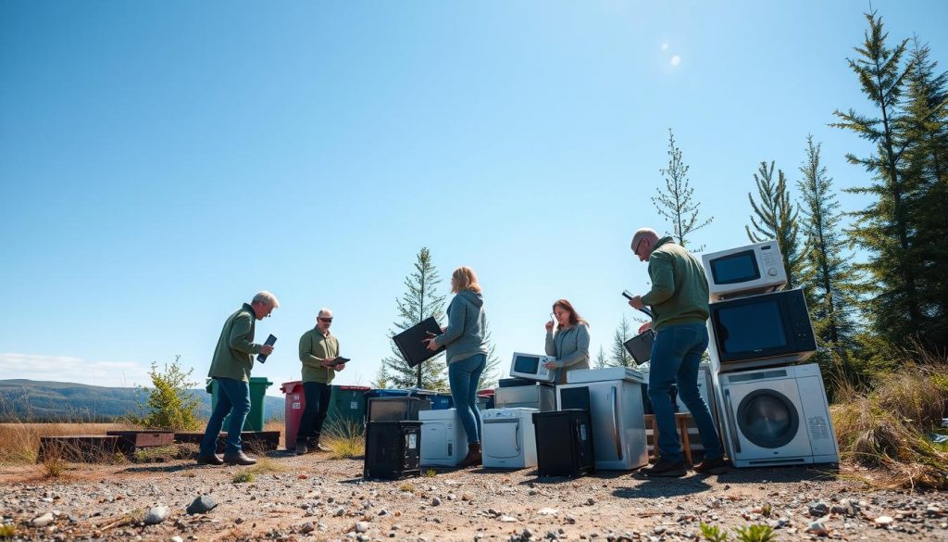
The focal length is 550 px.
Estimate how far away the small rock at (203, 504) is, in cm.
310.0
